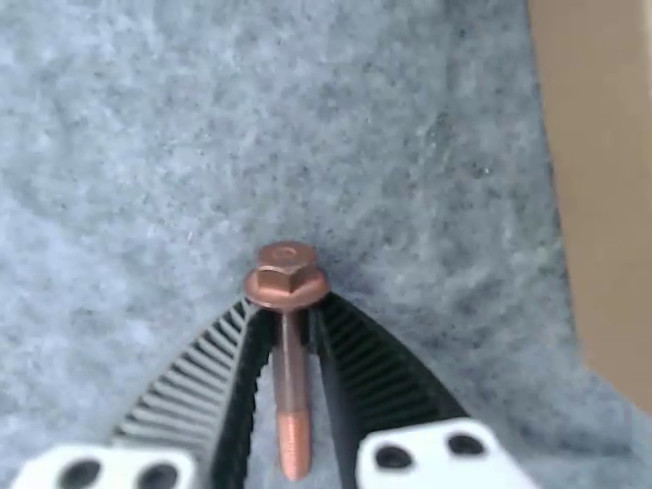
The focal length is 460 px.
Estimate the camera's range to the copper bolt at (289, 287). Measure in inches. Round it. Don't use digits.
four inches

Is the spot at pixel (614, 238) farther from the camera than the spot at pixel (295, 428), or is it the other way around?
the spot at pixel (295, 428)

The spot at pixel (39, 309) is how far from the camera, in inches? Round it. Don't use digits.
five inches

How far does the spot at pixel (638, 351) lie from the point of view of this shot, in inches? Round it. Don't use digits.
four inches

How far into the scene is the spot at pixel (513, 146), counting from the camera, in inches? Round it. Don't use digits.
five inches

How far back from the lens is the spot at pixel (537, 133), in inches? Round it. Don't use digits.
five inches

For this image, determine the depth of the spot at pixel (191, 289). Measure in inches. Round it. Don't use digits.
five inches

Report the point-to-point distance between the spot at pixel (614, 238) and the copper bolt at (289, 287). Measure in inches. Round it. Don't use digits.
three inches

